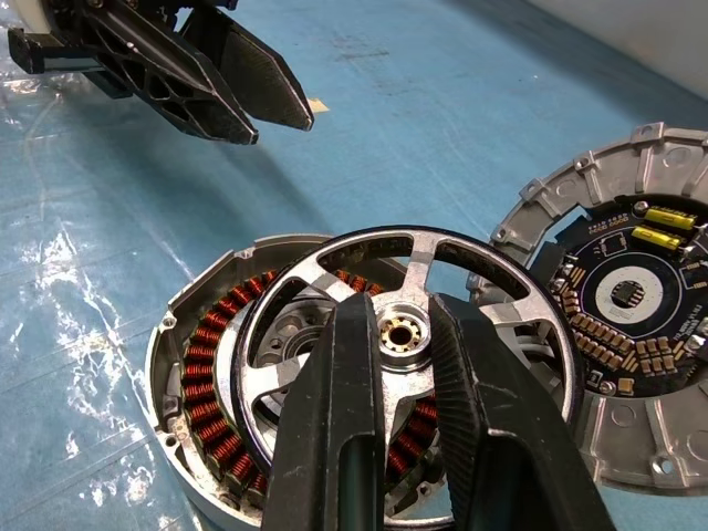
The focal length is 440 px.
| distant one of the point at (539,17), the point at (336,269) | The point at (539,17) |
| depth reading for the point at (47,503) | 12.1 centimeters |
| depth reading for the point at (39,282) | 16.4 centimeters |
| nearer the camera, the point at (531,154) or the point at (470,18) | The point at (531,154) |
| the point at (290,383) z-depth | 10.4 centimeters |
